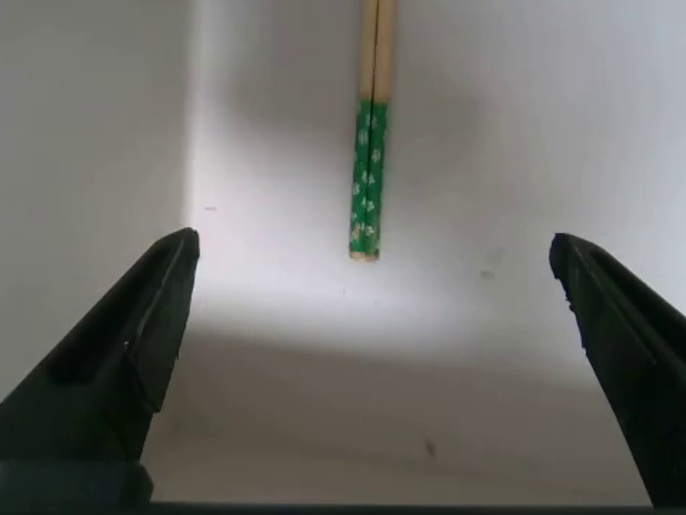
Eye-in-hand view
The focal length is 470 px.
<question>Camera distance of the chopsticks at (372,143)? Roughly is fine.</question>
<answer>221 millimetres.</answer>
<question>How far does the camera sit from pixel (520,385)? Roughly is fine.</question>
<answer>233 millimetres.</answer>
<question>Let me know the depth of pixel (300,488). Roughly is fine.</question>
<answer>220 millimetres.</answer>
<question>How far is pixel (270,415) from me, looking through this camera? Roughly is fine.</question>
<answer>253 millimetres.</answer>
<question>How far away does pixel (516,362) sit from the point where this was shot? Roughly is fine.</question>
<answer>232 millimetres.</answer>
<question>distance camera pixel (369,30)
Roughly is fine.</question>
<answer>215 millimetres.</answer>
